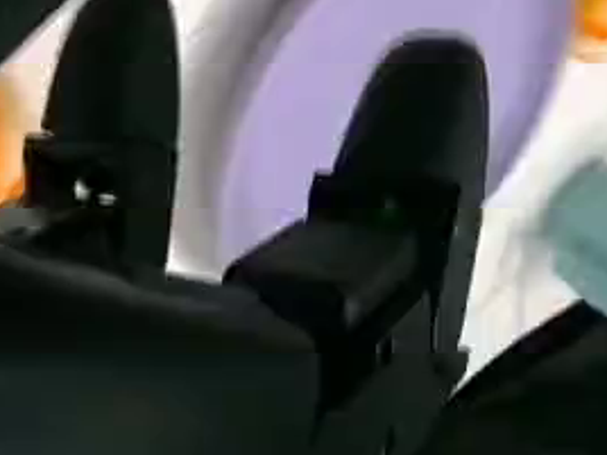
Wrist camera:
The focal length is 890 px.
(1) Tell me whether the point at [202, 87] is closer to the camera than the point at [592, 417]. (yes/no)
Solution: Yes.
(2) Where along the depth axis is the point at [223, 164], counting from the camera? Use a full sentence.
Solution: The distance from the camera to the point at [223, 164] is 11.9 inches.
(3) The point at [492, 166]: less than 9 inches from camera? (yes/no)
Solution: No.
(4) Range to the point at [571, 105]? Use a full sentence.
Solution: The camera depth at the point at [571, 105] is 20.2 inches.
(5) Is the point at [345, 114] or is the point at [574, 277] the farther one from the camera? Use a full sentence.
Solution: Of the point at [345, 114] and the point at [574, 277], the more remote from the camera is the point at [574, 277].
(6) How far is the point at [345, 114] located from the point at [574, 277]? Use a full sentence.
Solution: The actual distance between the point at [345, 114] and the point at [574, 277] is close to 10.4 inches.
